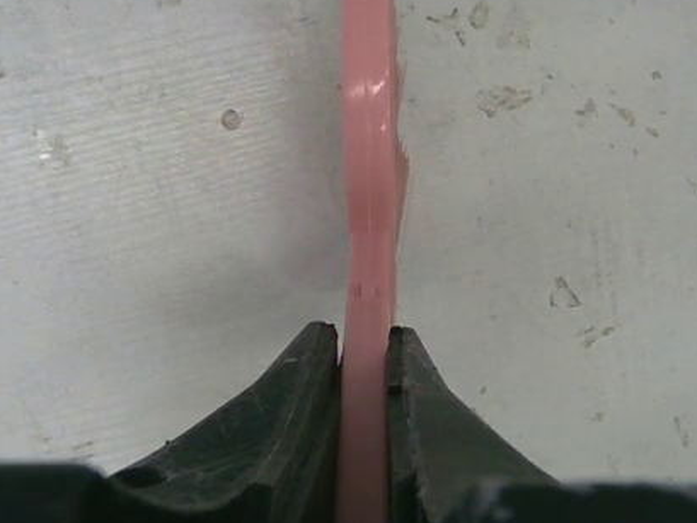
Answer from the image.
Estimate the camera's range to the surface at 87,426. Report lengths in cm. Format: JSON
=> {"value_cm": 26.2}
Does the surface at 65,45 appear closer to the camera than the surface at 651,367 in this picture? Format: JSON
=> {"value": true}
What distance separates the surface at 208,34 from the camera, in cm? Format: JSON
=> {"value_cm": 25.8}
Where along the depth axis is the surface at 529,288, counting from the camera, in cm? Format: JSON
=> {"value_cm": 28.3}
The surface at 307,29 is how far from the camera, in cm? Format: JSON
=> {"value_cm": 26.3}
